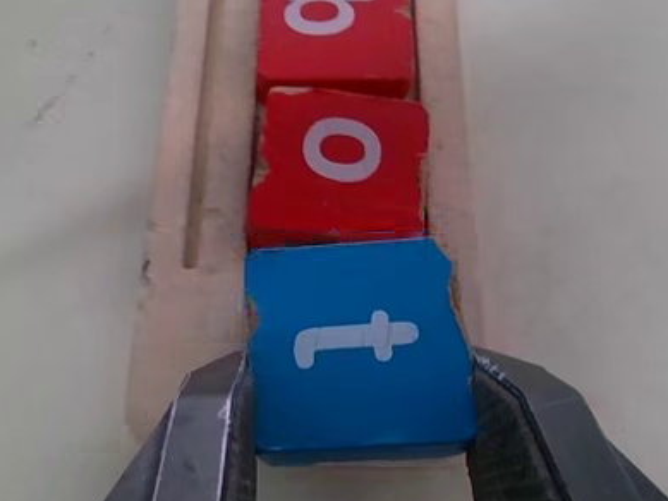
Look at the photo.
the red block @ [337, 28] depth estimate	125 millimeters.
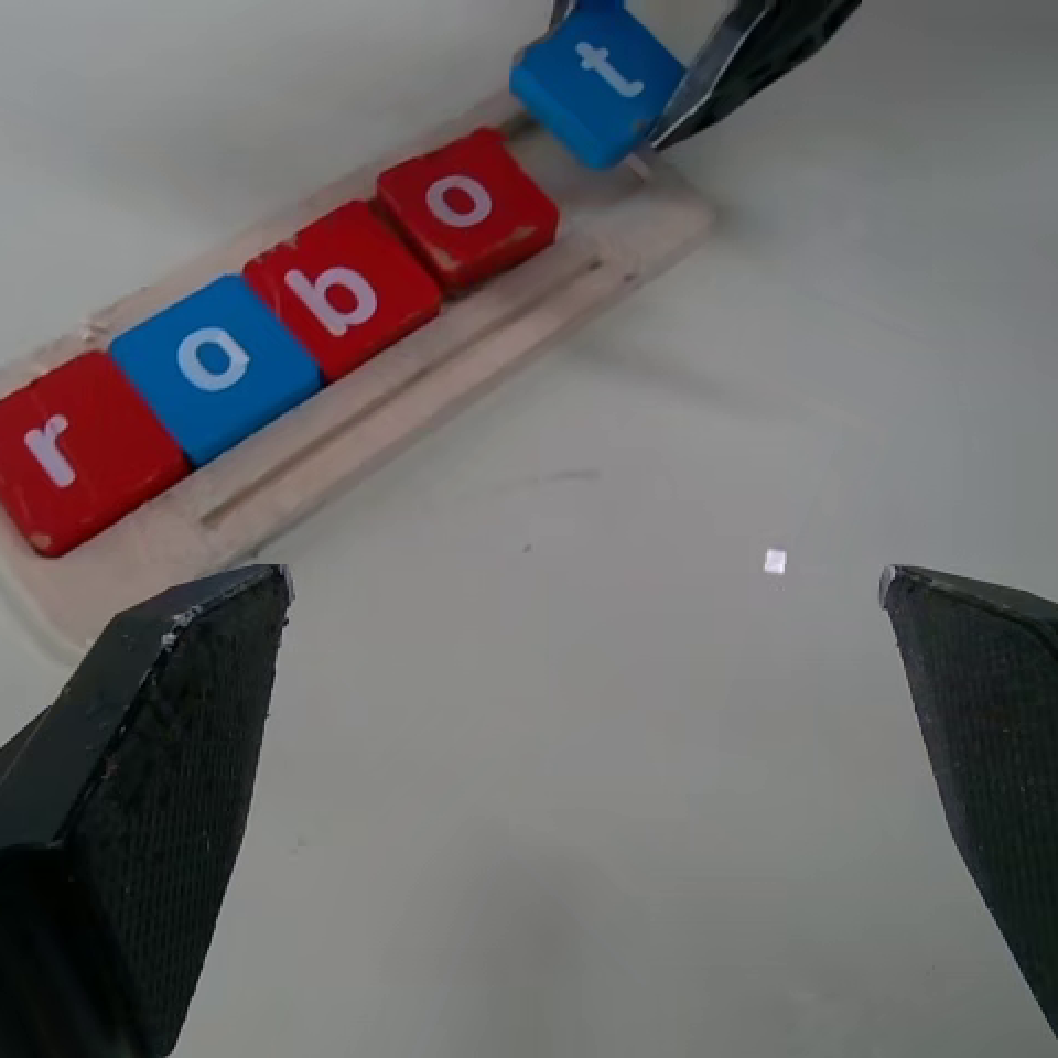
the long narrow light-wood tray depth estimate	196 millimeters.
